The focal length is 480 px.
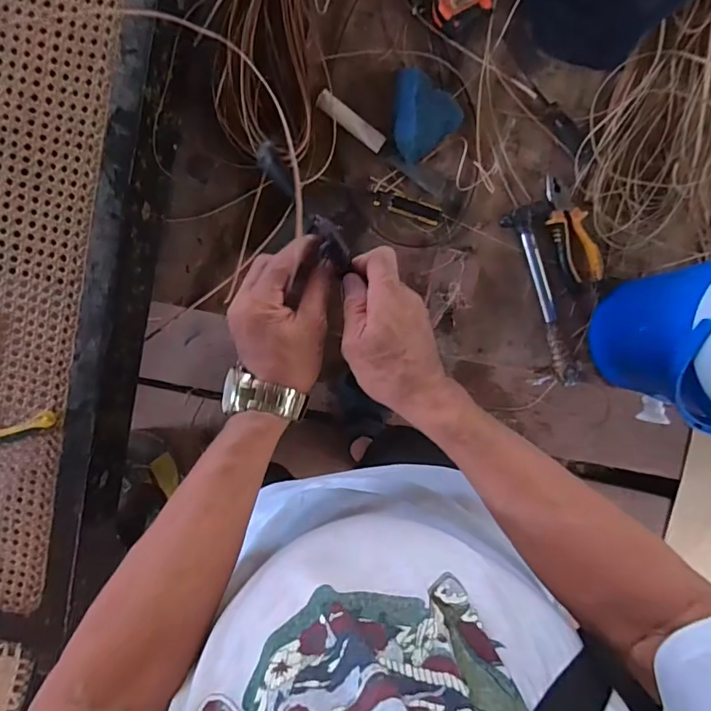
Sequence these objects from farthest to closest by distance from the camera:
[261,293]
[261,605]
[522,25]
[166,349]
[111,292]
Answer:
[166,349], [522,25], [111,292], [261,293], [261,605]

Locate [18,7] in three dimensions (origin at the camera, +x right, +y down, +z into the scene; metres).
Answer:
(-0.329, -0.339, 0.464)

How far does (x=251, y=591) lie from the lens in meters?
0.32

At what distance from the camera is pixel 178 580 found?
0.32 m

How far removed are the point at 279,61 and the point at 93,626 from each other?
60.2cm

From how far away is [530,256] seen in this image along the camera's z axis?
1.993 feet

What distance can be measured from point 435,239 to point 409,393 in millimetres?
311

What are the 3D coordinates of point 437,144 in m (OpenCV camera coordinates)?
(0.103, -0.265, 0.597)

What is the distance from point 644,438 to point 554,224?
948 millimetres

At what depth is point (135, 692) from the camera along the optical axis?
0.943ft

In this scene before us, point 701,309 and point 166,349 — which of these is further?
point 166,349

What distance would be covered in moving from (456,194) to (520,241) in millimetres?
102

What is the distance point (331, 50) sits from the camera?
0.59 m

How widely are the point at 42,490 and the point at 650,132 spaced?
0.84 metres

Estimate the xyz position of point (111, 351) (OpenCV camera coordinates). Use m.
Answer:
(-0.269, -0.004, 0.524)

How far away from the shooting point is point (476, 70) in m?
0.59

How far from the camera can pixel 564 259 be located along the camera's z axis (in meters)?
0.61

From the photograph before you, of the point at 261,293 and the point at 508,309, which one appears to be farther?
the point at 508,309

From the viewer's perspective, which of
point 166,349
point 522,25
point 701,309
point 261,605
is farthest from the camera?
point 166,349

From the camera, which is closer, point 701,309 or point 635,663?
point 635,663

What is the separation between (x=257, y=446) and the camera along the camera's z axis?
1.202ft

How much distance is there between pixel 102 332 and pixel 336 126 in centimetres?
35.9

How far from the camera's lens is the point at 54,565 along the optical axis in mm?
543
